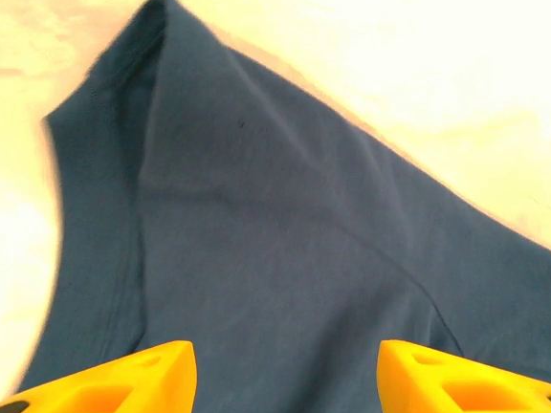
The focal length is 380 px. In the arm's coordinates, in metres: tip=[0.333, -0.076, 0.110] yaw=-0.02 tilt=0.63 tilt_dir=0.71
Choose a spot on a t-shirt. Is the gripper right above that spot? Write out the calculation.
T-shirt: pixel (243, 225)
Going straight down, the gripper lands at: (193, 290)
Gap right in the image ≈ 0.024 m
Gap up in the image ≈ 0.028 m
Image right, in the arm's axes = (cos(yaw), sin(yaw)) = (cos(-0.02), sin(-0.02)) = (1.000, -0.020)
Image up, in the arm's axes = (-sin(yaw), cos(yaw)) = (0.020, 1.000)
Move = gap right × image right + gap up × image up = 0.024 × (1.000, -0.020) + 0.028 × (0.020, 1.000) = (0.025, 0.028) m
Target = tip + move = (0.333, -0.076) + (0.025, 0.028) = (0.358, -0.048) m
Length of the move = √(0.025² + 0.028²) = 0.038 m
Lined up (within 0.02 m)? 0.038 ≥ 0.02, so no
